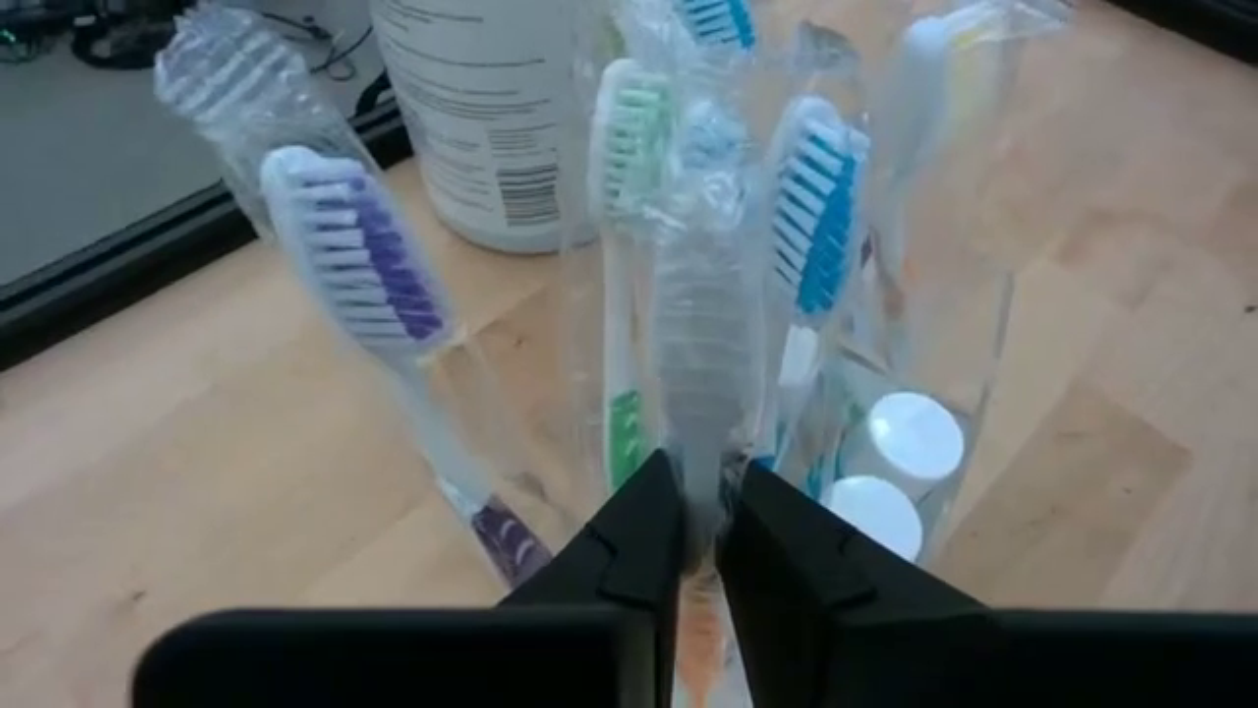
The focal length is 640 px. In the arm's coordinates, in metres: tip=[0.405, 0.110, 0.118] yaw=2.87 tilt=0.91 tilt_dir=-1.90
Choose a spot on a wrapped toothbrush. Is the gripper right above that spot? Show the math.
Wrapped toothbrush: at (700, 337)
Where the gripper would land: (692, 471)
Offset right in the image ≈ -0.002 m
Offset up in the image ≈ 0.008 m
Image right, in the arm's axes = (cos(yaw), sin(yaw)) = (cos(2.87), sin(2.87)) = (-0.963, 0.268)
Image up, in the arm's axes = (-sin(yaw), cos(yaw)) = (-0.268, -0.963)
Move = offset right * image right + offset up * image up = -0.002 * (-0.963, 0.268) + 0.008 * (-0.268, -0.963) = (0.000, -0.008) m
Target = tip + move = (0.405, 0.110) + (0.000, -0.008) = (0.405, 0.102) m
Length of the move = sqrt(0.000^2 + (-0.008)^2) = 0.008 m
Lined up (within 0.02 m)? 0.008 < 0.02, so yes
